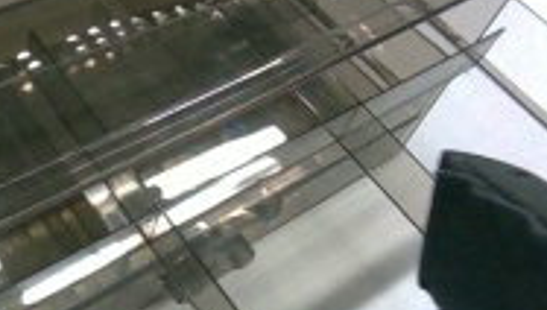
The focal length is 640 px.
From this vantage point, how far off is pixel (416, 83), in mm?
~214 mm
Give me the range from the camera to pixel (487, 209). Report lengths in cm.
~9 cm
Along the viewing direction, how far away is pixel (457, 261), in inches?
~4 in
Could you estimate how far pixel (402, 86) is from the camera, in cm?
~20 cm
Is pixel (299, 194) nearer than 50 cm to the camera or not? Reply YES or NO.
YES
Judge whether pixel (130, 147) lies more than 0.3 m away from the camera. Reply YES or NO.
NO
